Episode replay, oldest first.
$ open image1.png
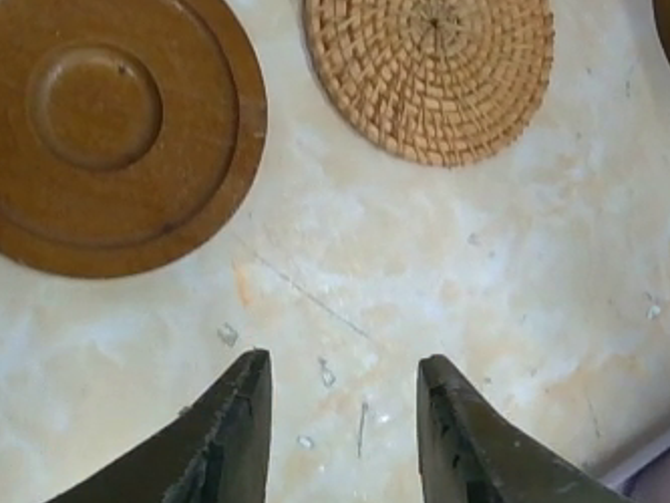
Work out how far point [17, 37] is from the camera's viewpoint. 23.7 centimetres.
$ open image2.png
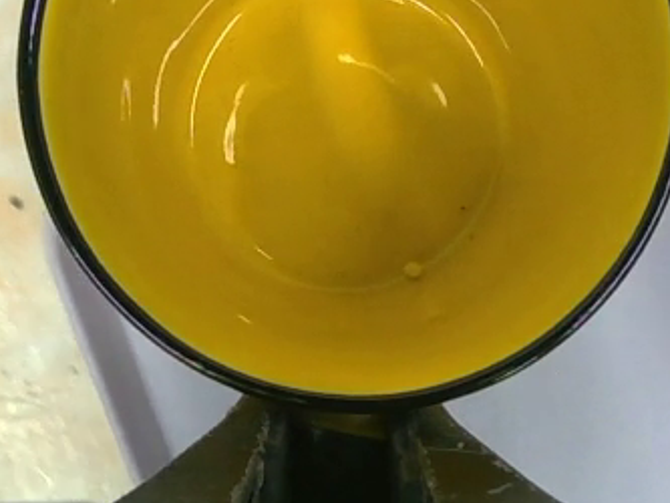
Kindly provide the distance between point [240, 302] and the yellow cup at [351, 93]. Around 4.2 centimetres, point to point.
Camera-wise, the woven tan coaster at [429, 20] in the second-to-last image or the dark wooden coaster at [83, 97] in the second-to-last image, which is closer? The dark wooden coaster, I think.
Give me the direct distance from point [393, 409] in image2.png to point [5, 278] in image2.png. Just about 14.9 centimetres.
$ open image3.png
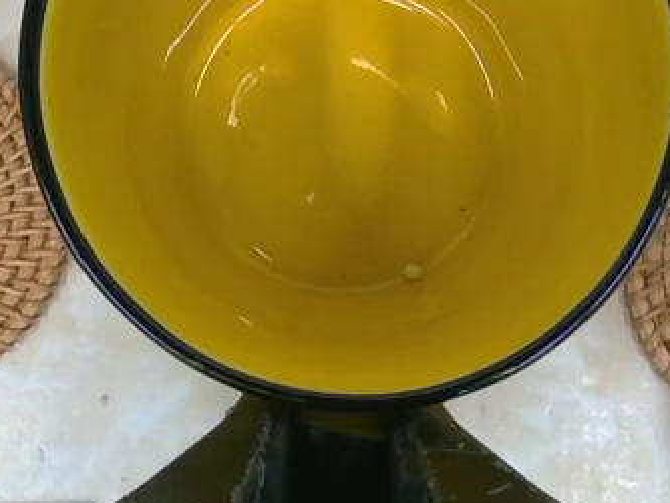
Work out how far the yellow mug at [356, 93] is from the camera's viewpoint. I'd say 13.8 centimetres.
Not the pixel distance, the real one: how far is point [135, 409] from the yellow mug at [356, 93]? About 12.0 centimetres, straight-line.
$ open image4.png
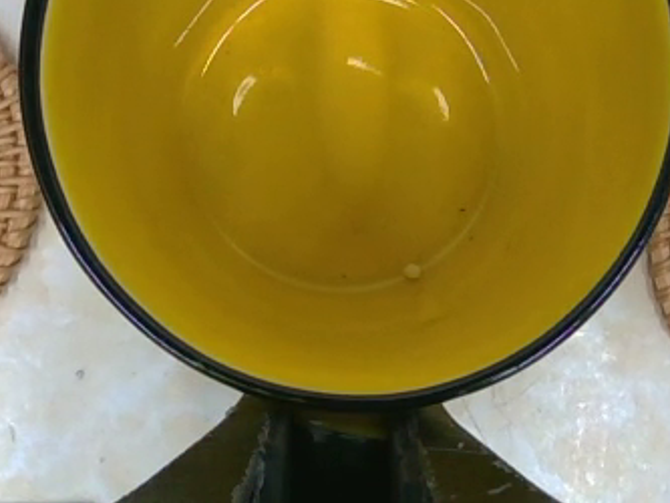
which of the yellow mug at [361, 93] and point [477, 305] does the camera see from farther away The yellow mug at [361, 93] is the farther one.
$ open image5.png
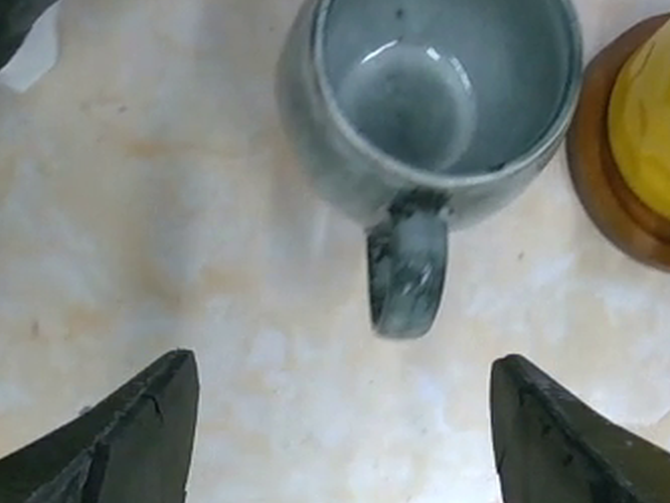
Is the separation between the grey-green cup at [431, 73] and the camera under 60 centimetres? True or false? True.
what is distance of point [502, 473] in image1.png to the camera Its depth is about 8.8 centimetres.
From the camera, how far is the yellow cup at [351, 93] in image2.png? Somewhere near 13.7 centimetres.
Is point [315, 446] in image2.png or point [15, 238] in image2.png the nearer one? Point [315, 446] in image2.png, by the look of it.
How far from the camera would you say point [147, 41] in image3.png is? It's roughly 12.0 centimetres from the lens.
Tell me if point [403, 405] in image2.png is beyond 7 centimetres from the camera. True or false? True.
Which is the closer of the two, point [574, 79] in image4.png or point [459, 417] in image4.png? The nearer one is point [574, 79] in image4.png.
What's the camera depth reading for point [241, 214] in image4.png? Depth: 14.2 centimetres.
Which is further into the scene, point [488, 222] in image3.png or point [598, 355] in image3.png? It's point [598, 355] in image3.png.
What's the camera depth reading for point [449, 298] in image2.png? I'd say 12.5 centimetres.
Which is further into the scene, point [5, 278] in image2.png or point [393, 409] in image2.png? point [5, 278] in image2.png
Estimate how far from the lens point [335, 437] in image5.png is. Point [335, 437] in image5.png sits about 30.7 centimetres away.
